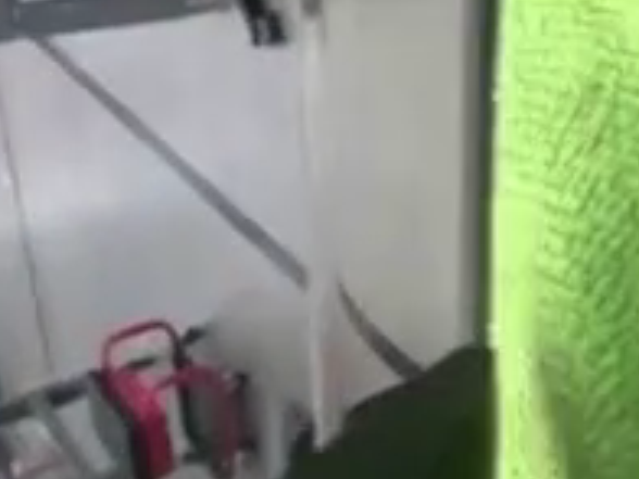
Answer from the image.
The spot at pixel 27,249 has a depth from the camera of 478 cm.
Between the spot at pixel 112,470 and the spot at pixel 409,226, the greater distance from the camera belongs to the spot at pixel 112,470.
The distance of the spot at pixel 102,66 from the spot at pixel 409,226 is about 167 cm.
